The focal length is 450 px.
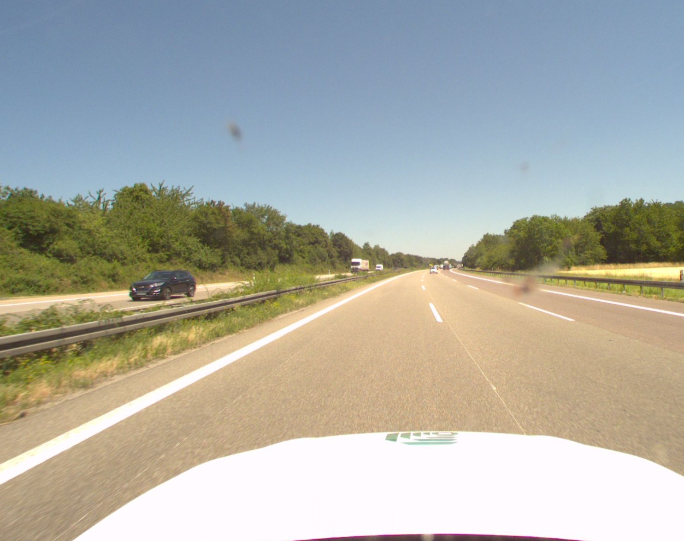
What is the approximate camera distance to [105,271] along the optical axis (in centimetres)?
4364

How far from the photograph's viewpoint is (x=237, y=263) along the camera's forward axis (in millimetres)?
74784

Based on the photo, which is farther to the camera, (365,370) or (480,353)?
(480,353)

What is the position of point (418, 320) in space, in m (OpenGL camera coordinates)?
(2.29, -1.44, -12.77)

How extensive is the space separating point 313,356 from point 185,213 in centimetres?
5894

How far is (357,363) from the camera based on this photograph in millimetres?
7344

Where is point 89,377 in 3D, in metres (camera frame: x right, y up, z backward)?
(-3.44, -1.47, -6.99)

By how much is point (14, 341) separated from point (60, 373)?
82 centimetres

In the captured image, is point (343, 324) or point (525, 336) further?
point (343, 324)

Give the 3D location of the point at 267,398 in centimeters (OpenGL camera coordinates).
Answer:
(-82, -149, -552)

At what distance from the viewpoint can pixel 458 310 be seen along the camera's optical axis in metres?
15.6

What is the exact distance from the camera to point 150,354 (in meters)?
8.51

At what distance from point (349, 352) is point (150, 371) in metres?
3.14

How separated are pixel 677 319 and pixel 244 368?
461 inches

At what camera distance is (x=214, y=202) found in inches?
2652

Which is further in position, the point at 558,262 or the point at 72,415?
the point at 558,262

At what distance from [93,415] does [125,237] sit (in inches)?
1935

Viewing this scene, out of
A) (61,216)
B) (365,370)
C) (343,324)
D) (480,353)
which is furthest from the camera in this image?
(61,216)

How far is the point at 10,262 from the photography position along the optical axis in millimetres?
36005

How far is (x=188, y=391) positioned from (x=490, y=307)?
12.4m

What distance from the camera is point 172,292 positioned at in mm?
27485

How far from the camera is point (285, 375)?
6755 mm

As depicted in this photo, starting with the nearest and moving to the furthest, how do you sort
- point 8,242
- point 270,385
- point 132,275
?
point 270,385, point 8,242, point 132,275
